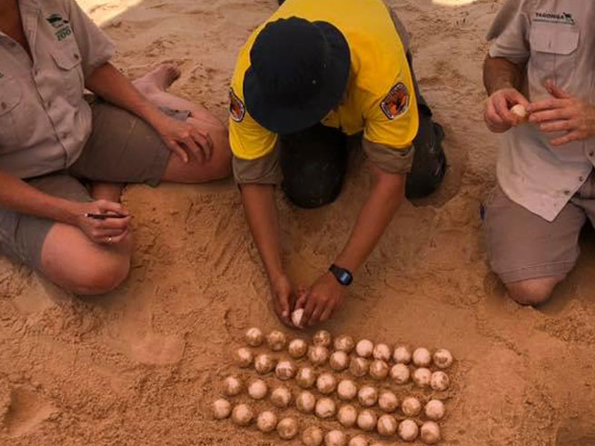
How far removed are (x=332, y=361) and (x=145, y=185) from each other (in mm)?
982

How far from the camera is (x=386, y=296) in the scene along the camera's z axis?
109 inches

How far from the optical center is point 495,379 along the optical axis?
2.44 meters

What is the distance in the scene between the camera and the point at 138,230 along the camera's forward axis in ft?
9.45

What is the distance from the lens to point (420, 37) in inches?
153

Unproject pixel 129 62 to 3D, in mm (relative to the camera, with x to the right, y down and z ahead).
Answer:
(-785, -756, 3685)

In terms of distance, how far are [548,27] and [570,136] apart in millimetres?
414

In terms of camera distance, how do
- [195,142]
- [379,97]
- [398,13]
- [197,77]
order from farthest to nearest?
[398,13], [197,77], [195,142], [379,97]

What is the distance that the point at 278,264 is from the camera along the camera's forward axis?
267cm

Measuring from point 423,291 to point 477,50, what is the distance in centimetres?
153

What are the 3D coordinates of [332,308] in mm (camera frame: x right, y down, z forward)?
(116, 283, 2581)

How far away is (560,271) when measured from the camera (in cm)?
256

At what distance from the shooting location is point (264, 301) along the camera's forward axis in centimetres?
280

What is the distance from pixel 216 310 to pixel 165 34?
1691 millimetres

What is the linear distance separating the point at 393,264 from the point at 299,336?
1.42ft

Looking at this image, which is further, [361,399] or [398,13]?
[398,13]

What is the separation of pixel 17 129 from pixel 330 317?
3.95 ft

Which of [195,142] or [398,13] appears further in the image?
[398,13]

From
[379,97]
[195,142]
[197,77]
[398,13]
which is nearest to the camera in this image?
[379,97]

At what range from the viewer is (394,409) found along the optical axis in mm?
2515

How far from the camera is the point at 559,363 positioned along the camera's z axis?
241cm

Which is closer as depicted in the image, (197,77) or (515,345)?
(515,345)

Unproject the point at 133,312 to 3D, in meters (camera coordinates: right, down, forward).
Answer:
(-0.56, 0.30, 2.73)
